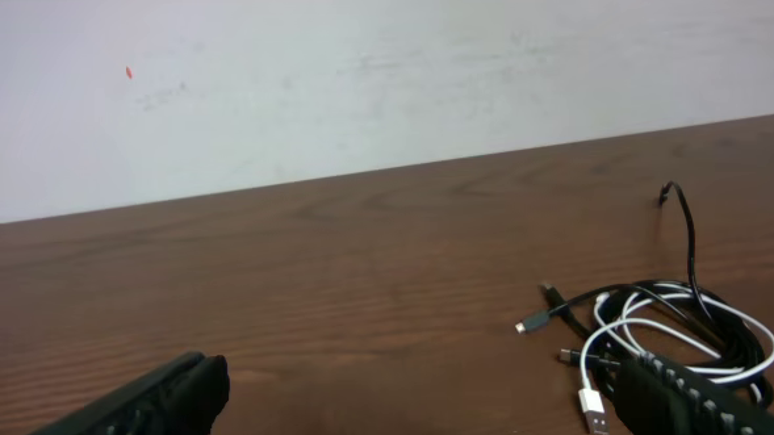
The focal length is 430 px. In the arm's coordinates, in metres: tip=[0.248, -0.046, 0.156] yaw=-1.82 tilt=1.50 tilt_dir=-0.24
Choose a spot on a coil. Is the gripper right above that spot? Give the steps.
Coil: at (670, 337)
Spot straight below the gripper: below the image
Offset right in the image ≈ 0.176 m
Offset up in the image ≈ 0.167 m
Image right, in the arm's axes = (cos(yaw), sin(yaw)) = (cos(-1.82), sin(-1.82)) = (-0.247, -0.969)
Image up, in the arm's axes = (-sin(yaw), cos(yaw)) = (0.969, -0.247)
Move = offset right * image right + offset up * image up = 0.176 * (-0.247, -0.969) + 0.167 * (0.969, -0.247) = (0.118, -0.212) m
Goal = tip + move = (0.248, -0.046) + (0.118, -0.212) = (0.366, -0.258) m
Length of the move = sqrt(0.118^2 + (-0.212)^2) = 0.243 m
Lined up (within 0.02 m)? 0.243 >= 0.02, so no
